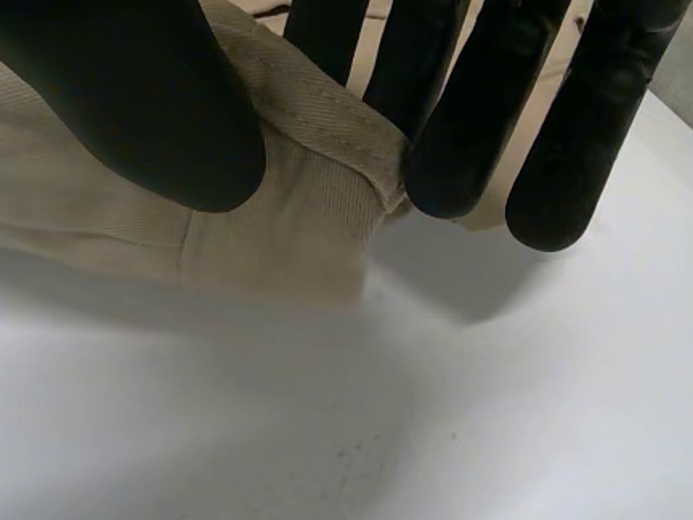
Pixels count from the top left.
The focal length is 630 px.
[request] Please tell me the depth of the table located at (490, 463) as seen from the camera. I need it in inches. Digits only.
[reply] 7.4
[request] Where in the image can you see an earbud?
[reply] not visible
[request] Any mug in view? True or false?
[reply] false
